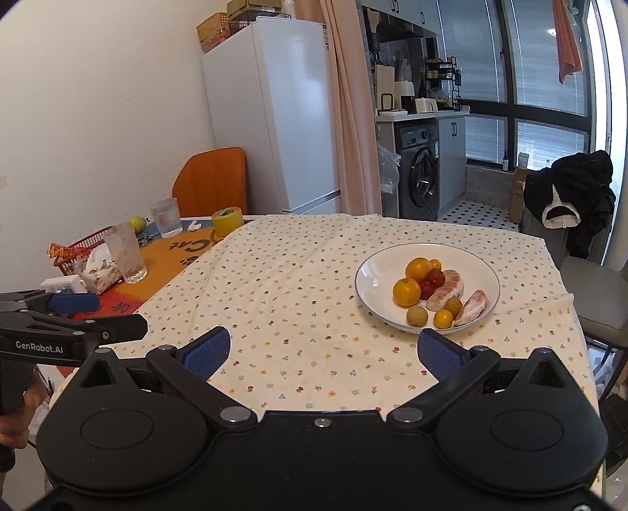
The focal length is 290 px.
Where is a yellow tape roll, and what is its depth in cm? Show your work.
Location: (227, 219)
Edge pixels: (213, 225), (243, 217)
Size in the image = √((243 - 213)² + (225 - 217)²) = 31 px
Real size ≈ 8.0 cm
Depth = focal length · real size / size in the image = 290 · 8.0 / 31 = 74.8 cm
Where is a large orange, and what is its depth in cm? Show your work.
Location: (406, 290)
Edge pixels: (406, 278), (406, 306)
Size in the image = 306 - 278 = 28 px
Real size ≈ 3.8 cm
Depth = focal length · real size / size in the image = 290 · 3.8 / 28 = 39.4 cm
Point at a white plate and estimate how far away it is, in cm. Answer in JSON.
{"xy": [378, 274], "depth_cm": 44.3}
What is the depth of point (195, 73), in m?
1.205
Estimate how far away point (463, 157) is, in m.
2.426
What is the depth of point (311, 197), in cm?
131.2
